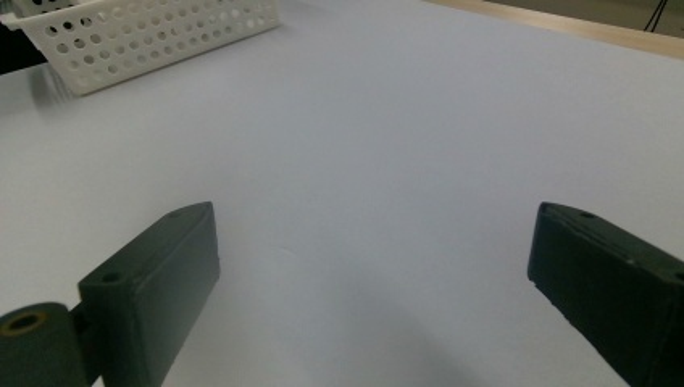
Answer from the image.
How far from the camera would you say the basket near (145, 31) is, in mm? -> 342
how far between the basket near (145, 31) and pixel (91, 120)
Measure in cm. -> 10.4
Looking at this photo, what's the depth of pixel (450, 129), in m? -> 0.246
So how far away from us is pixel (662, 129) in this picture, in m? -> 0.220
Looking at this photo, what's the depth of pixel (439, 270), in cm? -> 16.9
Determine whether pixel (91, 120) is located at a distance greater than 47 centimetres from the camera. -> Nope
